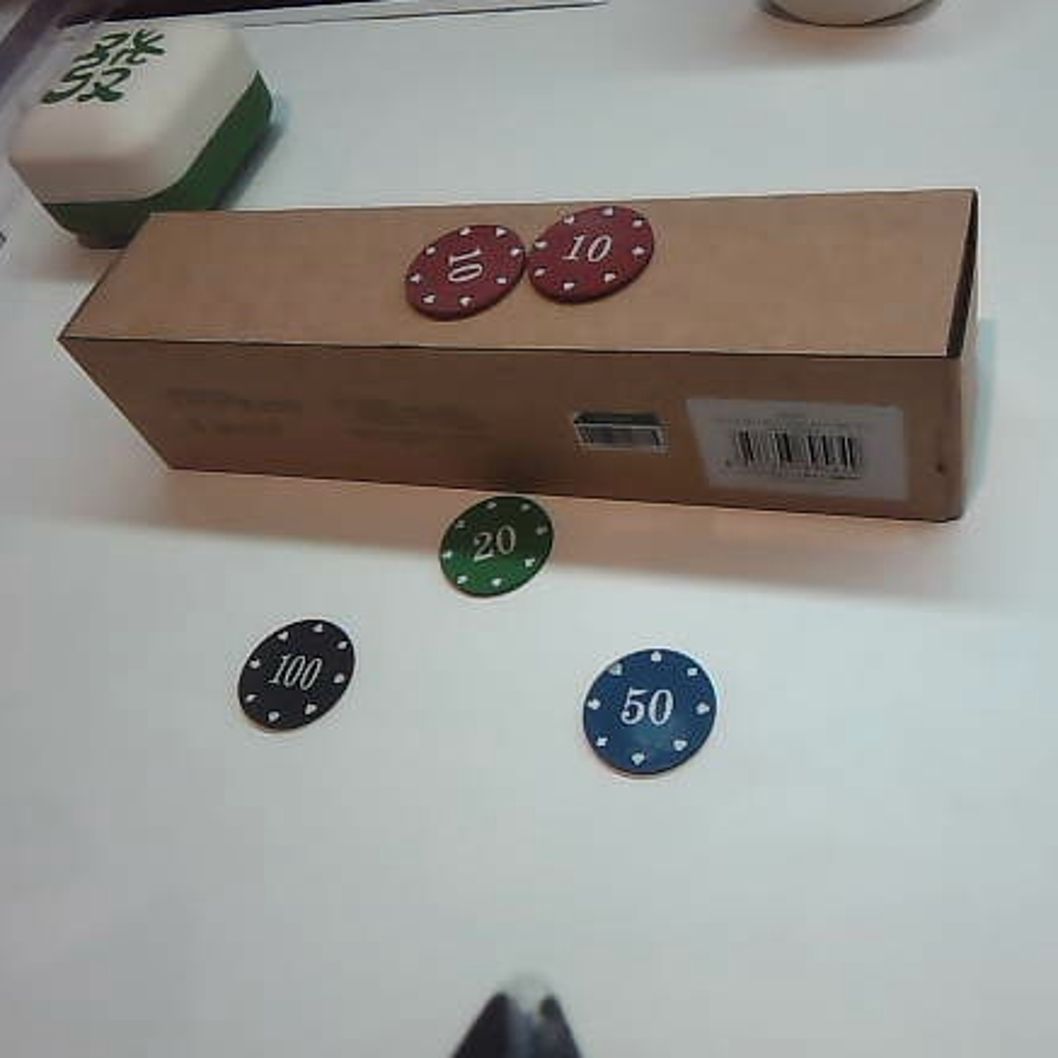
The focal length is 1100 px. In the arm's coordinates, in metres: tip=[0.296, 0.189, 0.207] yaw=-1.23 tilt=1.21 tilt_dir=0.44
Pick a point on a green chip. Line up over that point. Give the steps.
Green chip: pixel (497, 541)
Where the gripper would land: below the image
Offset right in the image ≈ -0.085 m
Offset up in the image ≈ 0.195 m
Image right, in the arm's axes = (cos(yaw), sin(yaw)) = (cos(-1.23), sin(-1.23)) = (0.334, -0.942)
Image up, in the arm's axes = (-sin(yaw), cos(yaw)) = (0.942, 0.334)
Move = offset right × image right + offset up × image up = -0.085 × (0.334, -0.942) + 0.195 × (0.942, 0.334) = (0.155, 0.145) m
Goal = tip + move = (0.296, 0.189) + (0.155, 0.145) = (0.451, 0.334) m
Distance to move = √(0.155² + 0.145²) = 0.212 m
Lined up already (within 0.02 m)? 0.212 ≥ 0.02, so no
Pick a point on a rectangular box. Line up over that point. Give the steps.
Rectangular box: pixel (543, 357)
Where the gripper would land: below the image
Offset right in the image ≈ -0.049 m
Offset up in the image ≈ 0.207 m
Image right, in the arm's axes = (cos(yaw), sin(yaw)) = (cos(-1.23), sin(-1.23)) = (0.334, -0.942)
Image up, in the arm's axes = (-sin(yaw), cos(yaw)) = (0.942, 0.334)
Move = offset right × image right + offset up × image up = -0.049 × (0.334, -0.942) + 0.207 × (0.942, 0.334) = (0.179, 0.115) m
Goal = tip + move = (0.296, 0.189) + (0.179, 0.115) = (0.475, 0.304) m
Distance to move = √(0.179² + 0.115²) = 0.213 m
Lined up already (within 0.02 m)? 0.213 ≥ 0.02, so no
